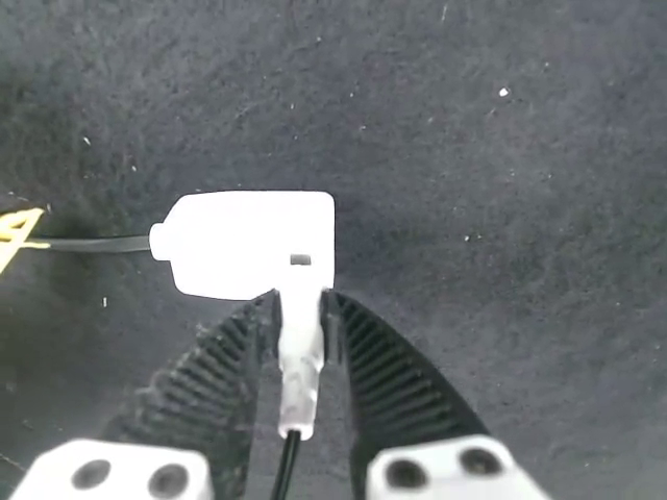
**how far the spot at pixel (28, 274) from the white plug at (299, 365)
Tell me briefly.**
Just about 10.5 centimetres.

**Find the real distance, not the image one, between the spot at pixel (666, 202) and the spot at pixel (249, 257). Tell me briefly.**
Looks like 11.6 centimetres.

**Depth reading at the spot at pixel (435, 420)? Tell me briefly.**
Around 8.6 centimetres.

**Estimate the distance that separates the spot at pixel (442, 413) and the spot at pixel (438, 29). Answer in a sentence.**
They're about 8.5 centimetres apart.

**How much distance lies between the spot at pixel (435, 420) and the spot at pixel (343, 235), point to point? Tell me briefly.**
roughly 6.9 centimetres

